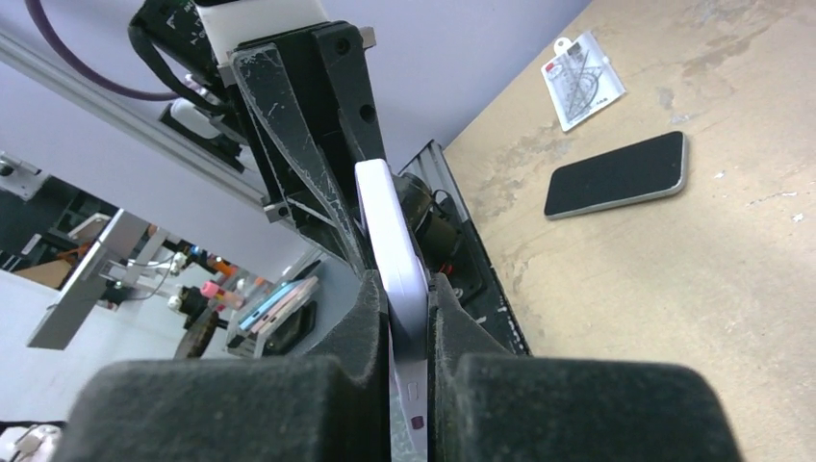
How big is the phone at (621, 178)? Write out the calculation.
True size ≈ 14.4 cm
Opposite edges: (546, 202), (687, 158)
Size in the image = √((687 − 546)² + (202 − 158)²) = 148 px
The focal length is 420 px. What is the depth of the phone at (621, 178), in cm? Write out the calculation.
Distance from the camera = focal length × true size ÷ size in the image = 420 × 14.4 ÷ 148 = 40.9 cm
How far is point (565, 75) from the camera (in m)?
0.579
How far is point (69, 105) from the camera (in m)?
0.730
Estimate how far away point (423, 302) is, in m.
0.115
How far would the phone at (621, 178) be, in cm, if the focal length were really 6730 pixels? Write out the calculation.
Distance from the camera = focal length × true size ÷ size in the image = 6730 × 14.4 ÷ 148 = 654.8 cm
